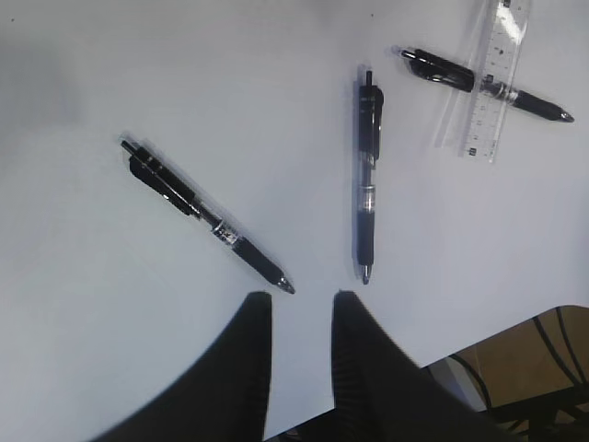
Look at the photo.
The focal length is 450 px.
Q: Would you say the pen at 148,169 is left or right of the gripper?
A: Left
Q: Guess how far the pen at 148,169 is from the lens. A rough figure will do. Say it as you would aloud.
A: Twenty-seven centimetres
